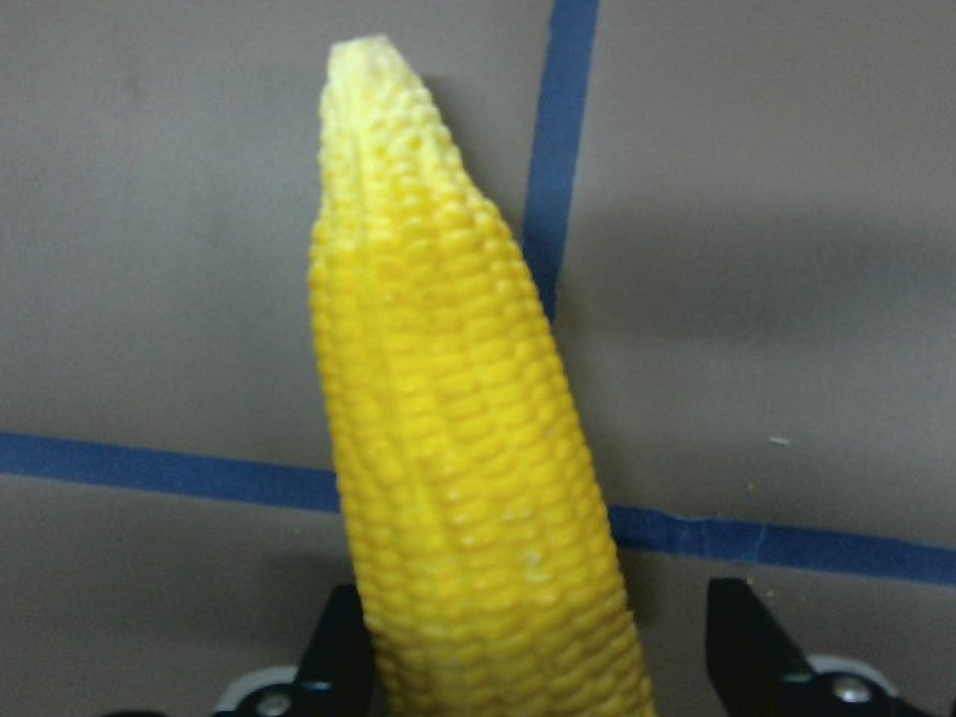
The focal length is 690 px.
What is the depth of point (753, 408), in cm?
15.6
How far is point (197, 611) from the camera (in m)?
0.164
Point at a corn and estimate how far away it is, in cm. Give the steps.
Pixel: (465, 450)
Edge pixels: (329, 424), (560, 363)
Apparent size = √((560 − 329)² + (424 − 363)²) = 239 px
True size ≈ 4.2 cm
Distance from the camera = focal length × true size / apparent size = 690 × 4.2 / 239 = 12.1 cm
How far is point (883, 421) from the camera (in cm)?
15.7
